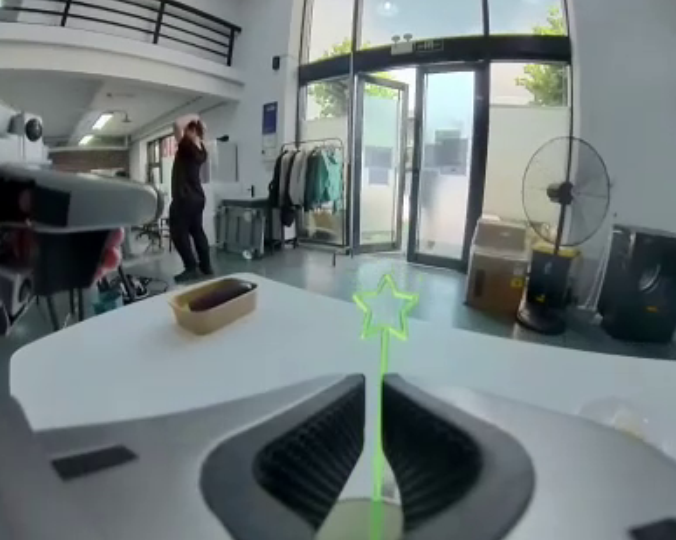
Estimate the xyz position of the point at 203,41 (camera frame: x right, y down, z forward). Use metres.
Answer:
(-2.314, -3.597, 3.170)

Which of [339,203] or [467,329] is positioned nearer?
[467,329]

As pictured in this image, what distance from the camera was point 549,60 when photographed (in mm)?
1715

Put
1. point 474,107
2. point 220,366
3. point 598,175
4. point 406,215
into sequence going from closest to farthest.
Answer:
point 220,366, point 598,175, point 474,107, point 406,215

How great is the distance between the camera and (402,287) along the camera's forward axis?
104.92 inches

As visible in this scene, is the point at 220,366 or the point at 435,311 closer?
the point at 220,366

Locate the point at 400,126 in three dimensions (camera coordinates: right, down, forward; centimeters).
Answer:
(74.8, -176.0, 288.1)

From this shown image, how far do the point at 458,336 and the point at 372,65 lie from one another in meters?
3.572

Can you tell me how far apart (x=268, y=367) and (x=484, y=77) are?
332.8 cm

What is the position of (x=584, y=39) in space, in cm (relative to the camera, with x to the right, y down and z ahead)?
(234.9, -221.7, 130.5)

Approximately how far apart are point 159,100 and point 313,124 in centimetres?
330.6

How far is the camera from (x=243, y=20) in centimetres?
330.8

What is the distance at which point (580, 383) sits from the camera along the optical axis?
0.299 m

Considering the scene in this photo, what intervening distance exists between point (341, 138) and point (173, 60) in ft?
8.766

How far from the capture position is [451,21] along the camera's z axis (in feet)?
6.968

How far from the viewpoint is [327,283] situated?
2788 millimetres

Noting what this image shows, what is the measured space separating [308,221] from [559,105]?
3787 millimetres

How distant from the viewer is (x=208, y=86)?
10.920ft

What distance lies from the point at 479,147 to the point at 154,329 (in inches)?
122.37

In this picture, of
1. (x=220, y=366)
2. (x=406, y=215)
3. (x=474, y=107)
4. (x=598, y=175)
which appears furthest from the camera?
(x=406, y=215)

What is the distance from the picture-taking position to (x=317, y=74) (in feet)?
10.455

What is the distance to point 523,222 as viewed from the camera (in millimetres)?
2367

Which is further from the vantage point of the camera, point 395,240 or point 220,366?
point 395,240
